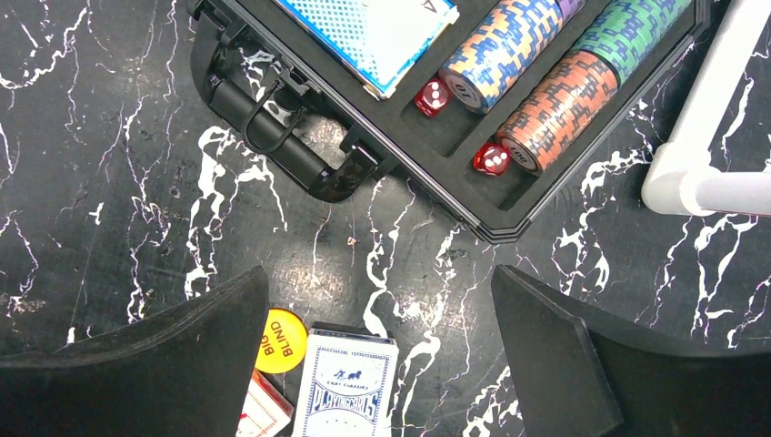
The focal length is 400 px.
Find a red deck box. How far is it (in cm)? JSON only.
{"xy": [263, 411], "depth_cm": 28.3}
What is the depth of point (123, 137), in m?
0.279
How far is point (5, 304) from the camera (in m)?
0.282
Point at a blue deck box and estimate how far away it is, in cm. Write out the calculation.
Pixel: (345, 387)
Edges: (302, 379), (391, 388)
Size in pixels = √((391 - 302)² + (388 - 379)²) = 89 px
True size ≈ 6.5 cm
Depth = focal length · true size / size in pixels = 400 · 6.5 / 89 = 29.2 cm
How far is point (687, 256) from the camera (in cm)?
31.6
